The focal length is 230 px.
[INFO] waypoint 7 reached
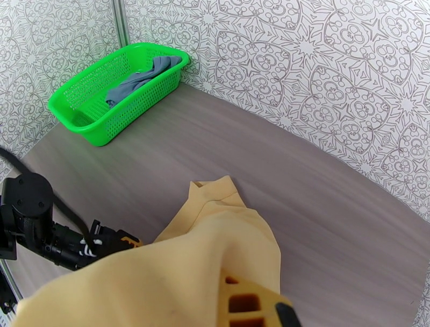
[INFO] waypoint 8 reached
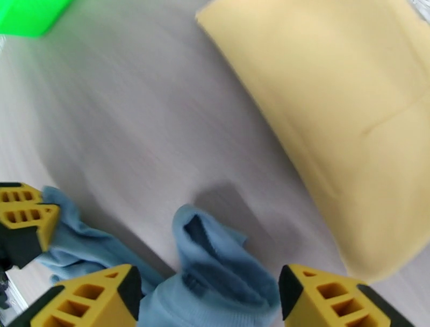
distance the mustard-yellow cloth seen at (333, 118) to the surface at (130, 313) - 13.2 cm
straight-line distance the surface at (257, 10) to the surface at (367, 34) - 7.2 cm
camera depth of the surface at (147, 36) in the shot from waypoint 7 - 60.0 cm
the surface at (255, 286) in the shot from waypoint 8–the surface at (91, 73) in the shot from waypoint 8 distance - 22.0 cm
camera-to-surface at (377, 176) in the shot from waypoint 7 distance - 45.0 cm
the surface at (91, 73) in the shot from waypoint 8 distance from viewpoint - 17.3 cm
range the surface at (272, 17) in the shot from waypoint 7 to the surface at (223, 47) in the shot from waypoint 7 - 16.0 cm
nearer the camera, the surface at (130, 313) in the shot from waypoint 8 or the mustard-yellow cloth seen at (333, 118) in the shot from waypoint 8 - the surface at (130, 313) in the shot from waypoint 8
